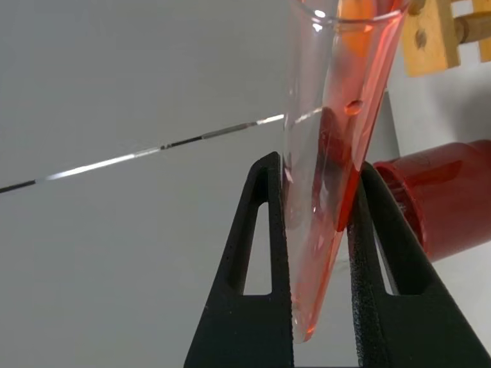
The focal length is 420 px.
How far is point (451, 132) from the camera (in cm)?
35.2
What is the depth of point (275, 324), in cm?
7.6
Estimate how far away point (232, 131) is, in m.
0.41
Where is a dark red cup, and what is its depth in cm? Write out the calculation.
Pixel: (458, 183)
Opposite edges: (440, 146), (477, 245)
Apparent span = √((477 - 440)² + (245 - 146)²) = 106 px
Real span ≈ 7.3 cm
Distance from the camera = focal length · real span / apparent span = 420 · 7.3 / 106 = 28.9 cm
